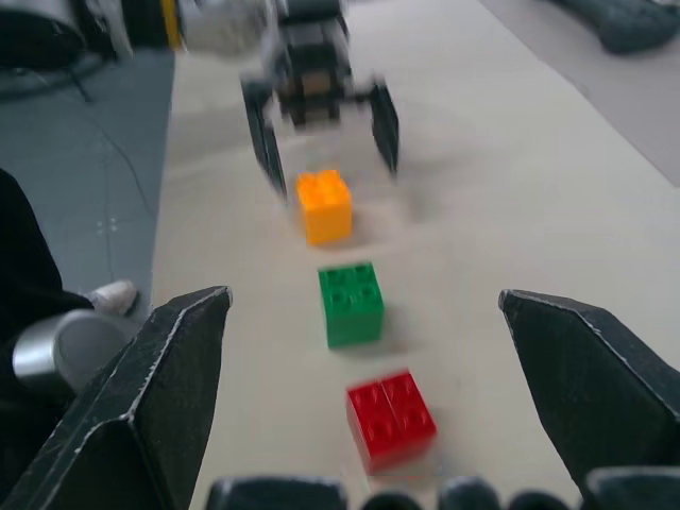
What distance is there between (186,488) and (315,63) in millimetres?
269

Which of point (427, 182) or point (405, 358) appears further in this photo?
point (427, 182)

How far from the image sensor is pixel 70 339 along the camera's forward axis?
368mm

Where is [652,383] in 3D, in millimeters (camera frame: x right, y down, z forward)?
(46, 19, 61)

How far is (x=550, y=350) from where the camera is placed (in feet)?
0.270

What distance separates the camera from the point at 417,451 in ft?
0.615

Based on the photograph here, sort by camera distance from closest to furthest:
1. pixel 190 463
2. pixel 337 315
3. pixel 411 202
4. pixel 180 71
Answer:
pixel 190 463, pixel 337 315, pixel 411 202, pixel 180 71

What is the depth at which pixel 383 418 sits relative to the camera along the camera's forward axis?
7.05 inches

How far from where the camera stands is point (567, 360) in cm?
7.7

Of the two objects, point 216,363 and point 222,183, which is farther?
point 222,183

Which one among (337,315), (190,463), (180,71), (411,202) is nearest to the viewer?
(190,463)

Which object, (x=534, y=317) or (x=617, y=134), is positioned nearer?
(x=534, y=317)

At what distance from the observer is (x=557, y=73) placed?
428 mm

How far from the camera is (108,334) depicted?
0.401 meters

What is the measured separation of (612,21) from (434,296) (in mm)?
397

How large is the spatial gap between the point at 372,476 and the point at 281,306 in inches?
4.27

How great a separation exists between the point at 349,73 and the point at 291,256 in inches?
5.39

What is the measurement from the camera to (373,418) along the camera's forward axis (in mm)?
180

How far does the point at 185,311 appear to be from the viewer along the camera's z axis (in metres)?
0.079

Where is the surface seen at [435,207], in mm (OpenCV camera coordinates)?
(74, -35, 309)

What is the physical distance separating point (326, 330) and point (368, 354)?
0.104 feet

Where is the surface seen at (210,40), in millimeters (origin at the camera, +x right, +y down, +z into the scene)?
(-91, -159, 308)

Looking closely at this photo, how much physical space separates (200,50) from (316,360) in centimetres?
24.5
